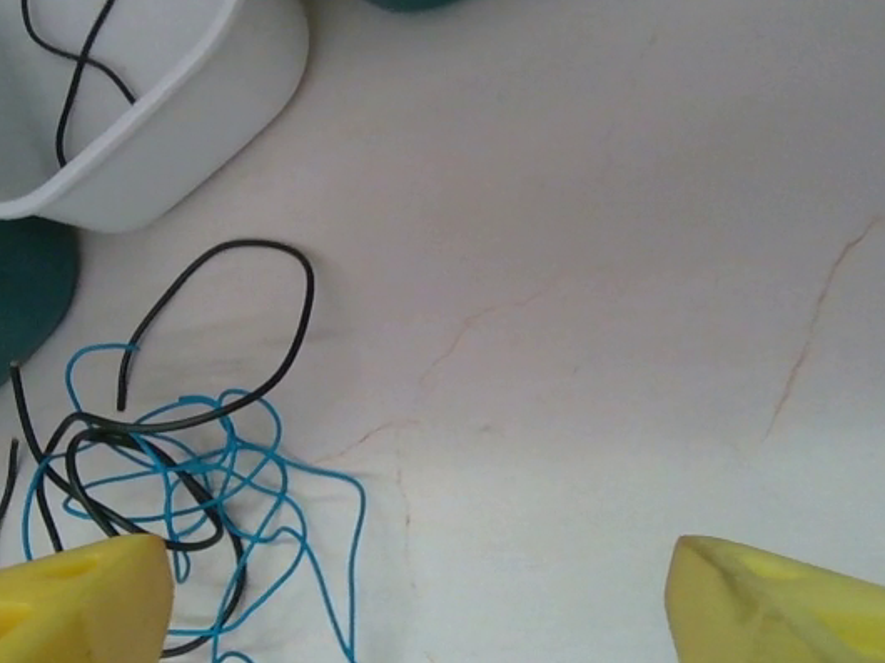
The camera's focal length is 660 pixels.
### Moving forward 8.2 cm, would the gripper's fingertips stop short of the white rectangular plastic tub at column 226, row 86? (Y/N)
Y.

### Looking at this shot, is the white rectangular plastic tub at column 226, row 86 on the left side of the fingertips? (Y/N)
Y.

